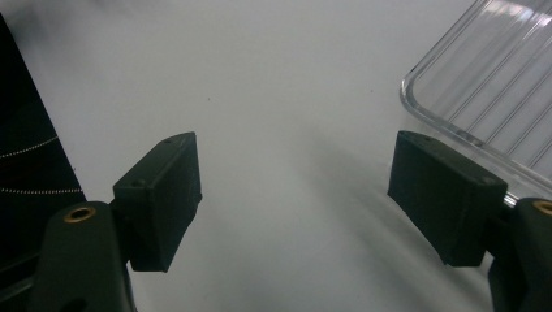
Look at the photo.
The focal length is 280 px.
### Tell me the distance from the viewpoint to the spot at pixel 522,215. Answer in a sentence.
The spot at pixel 522,215 sits 0.06 m from the camera.

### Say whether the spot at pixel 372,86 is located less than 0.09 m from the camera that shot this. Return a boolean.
false

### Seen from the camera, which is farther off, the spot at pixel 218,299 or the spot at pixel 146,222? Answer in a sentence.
When the spot at pixel 218,299 and the spot at pixel 146,222 are compared by camera distance, the farther is the spot at pixel 218,299.

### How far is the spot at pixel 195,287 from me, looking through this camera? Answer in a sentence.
In this image, the depth of the spot at pixel 195,287 is roughly 0.15 m.

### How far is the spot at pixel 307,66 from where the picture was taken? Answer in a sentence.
In this image, the depth of the spot at pixel 307,66 is roughly 0.19 m.

